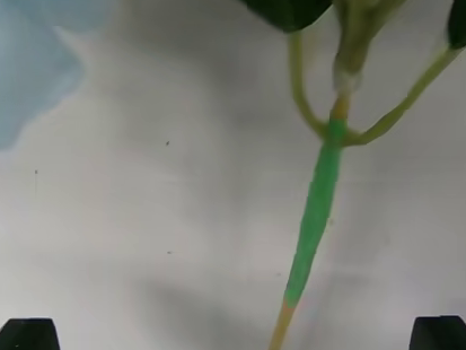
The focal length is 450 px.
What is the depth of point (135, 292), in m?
0.142
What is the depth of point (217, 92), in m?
0.110
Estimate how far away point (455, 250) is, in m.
0.110
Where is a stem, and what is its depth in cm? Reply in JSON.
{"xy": [446, 58], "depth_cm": 9.4}
